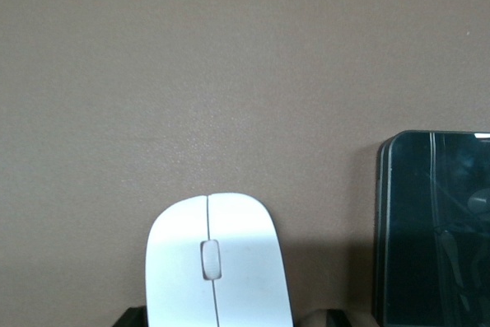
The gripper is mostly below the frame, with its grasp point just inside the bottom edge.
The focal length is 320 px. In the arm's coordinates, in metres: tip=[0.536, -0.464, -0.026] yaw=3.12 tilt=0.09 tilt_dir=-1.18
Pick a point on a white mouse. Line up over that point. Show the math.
White mouse: at (218, 312)
Where the gripper would land: (235, 317)
Error right in the picture ≈ -0.002 m
Error up in the picture ≈ 0.017 m
Picture right, in the arm's axes = (cos(yaw), sin(yaw)) = (cos(3.12), sin(3.12)) = (-1.000, 0.022)
Picture up, in the arm's axes = (-sin(yaw), cos(yaw)) = (-0.022, -1.000)
Move = error right * picture right + error up * picture up = -0.002 * (-1.000, 0.022) + 0.017 * (-0.022, -1.000) = (0.002, -0.017) m
Goal = tip + move = (0.536, -0.464) + (0.002, -0.017) = (0.538, -0.481) m
Distance to move = sqrt(0.002^2 + (-0.017)^2) = 0.017 m
Lined up already (within 0.02 m)? 0.017 < 0.02, so yes
